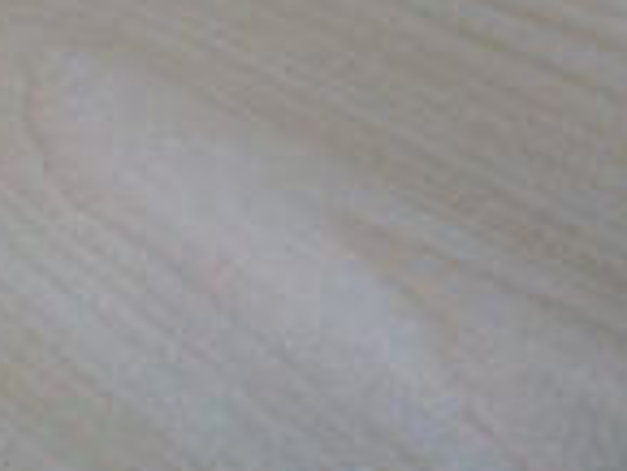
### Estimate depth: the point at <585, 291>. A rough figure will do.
about 0.14 m

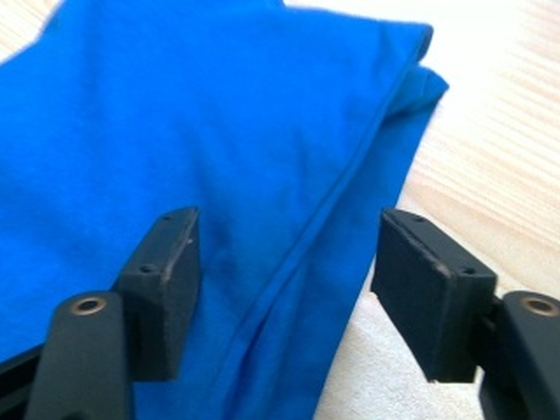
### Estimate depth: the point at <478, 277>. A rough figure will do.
about 0.07 m

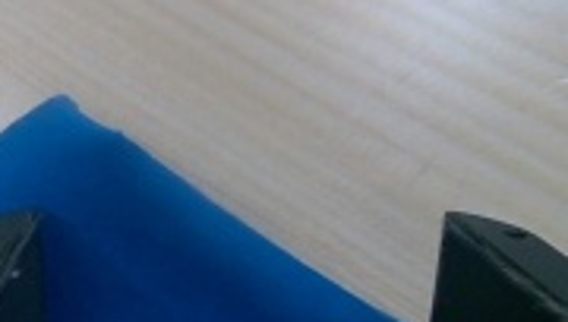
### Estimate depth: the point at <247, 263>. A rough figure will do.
about 0.10 m

